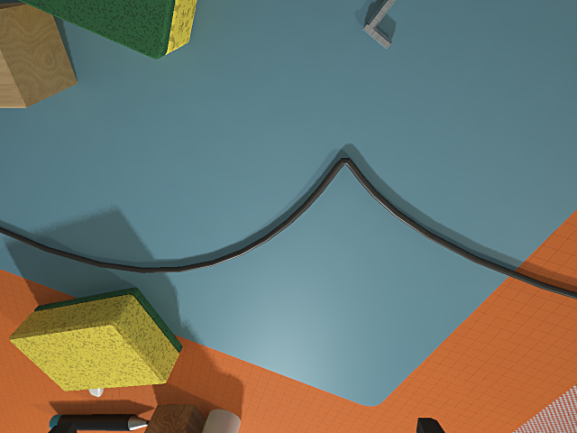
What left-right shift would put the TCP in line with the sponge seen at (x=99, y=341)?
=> 12.0 cm left
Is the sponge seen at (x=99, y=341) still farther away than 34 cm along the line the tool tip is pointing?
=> no
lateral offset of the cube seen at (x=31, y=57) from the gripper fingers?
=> 10.2 cm left
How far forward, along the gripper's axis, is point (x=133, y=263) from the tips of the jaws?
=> approx. 17.5 cm
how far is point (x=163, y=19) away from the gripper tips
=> approx. 13.8 cm
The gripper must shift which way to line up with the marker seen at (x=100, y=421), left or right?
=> left
